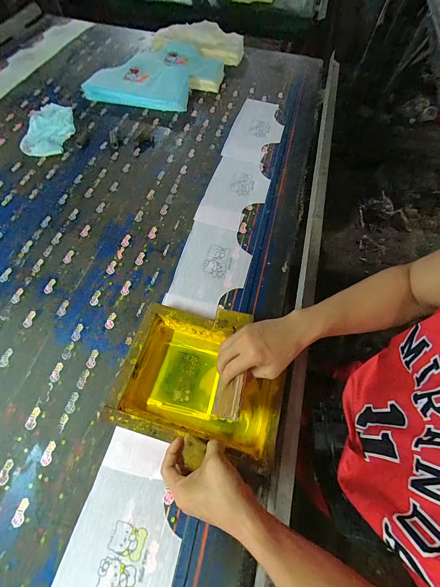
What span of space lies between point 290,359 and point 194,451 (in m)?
0.187

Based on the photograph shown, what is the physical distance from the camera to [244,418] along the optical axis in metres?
0.447

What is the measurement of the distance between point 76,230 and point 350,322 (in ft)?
1.990

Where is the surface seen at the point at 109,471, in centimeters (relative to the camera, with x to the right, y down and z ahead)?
(-17.3, 27.8, 39.9)

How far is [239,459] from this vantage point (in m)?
0.374

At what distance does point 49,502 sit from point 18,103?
111.3 centimetres

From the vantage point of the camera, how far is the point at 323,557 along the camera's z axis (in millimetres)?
286

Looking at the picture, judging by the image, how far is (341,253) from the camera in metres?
1.725

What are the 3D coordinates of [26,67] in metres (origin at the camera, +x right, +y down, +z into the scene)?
(-0.700, -0.818, 0.926)

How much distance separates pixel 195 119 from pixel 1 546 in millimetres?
1030

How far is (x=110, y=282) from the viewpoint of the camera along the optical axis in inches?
21.33

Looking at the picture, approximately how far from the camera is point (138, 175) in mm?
682

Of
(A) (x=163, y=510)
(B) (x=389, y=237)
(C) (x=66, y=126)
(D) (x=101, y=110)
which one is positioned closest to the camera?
(A) (x=163, y=510)

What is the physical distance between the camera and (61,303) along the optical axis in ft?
1.687

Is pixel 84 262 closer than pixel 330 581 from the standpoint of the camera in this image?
No

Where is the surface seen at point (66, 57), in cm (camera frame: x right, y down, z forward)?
(-56.2, -86.4, 93.7)

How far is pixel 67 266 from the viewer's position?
557mm

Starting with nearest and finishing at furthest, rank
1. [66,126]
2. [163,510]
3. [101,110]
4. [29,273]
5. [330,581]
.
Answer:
[330,581] < [163,510] < [29,273] < [66,126] < [101,110]

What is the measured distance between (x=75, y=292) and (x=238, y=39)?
1.093 metres

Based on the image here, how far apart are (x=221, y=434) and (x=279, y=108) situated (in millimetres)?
957

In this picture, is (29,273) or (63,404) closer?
(63,404)

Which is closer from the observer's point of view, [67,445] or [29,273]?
[67,445]

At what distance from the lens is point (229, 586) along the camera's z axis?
1.190ft
